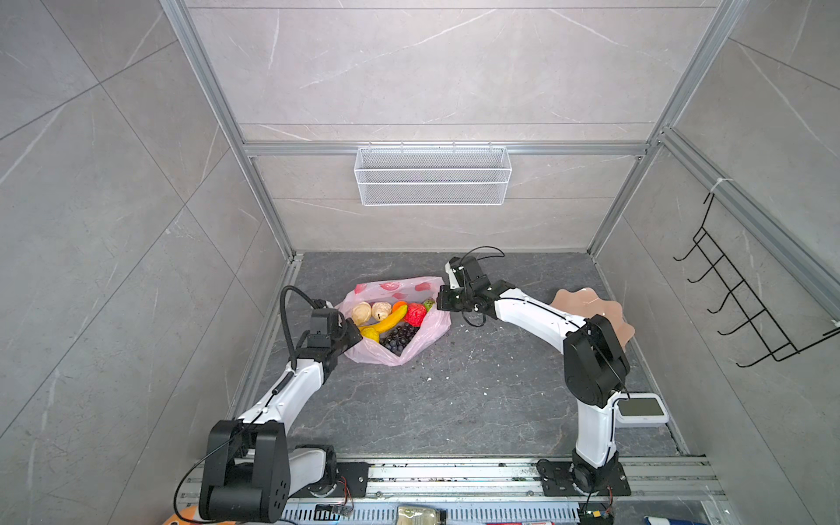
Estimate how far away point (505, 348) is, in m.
0.978
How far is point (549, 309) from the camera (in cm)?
59.4
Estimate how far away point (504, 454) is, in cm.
78.9
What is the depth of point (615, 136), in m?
0.927
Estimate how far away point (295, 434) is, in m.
0.819
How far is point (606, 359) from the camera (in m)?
0.541
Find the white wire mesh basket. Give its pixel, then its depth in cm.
(400, 183), 95.2 cm
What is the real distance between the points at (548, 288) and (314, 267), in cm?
85.7
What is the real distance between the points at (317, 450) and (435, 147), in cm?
80.7
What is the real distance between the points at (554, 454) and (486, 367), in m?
0.268
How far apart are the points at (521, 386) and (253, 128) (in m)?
1.057
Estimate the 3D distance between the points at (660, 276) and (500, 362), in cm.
53.6
